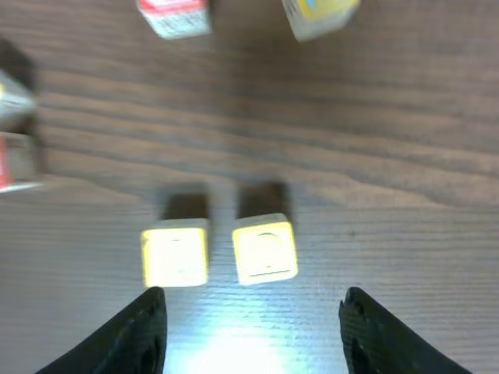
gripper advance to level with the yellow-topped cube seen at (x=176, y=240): 0.07 metres
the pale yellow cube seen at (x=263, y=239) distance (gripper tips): 0.08 metres
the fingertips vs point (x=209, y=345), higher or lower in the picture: higher
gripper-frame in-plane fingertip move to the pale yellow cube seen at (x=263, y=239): right: 0.01 metres; down: 0.03 metres
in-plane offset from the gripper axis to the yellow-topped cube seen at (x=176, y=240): left: 0.04 metres; down: 0.03 metres
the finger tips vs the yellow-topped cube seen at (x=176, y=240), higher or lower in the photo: lower
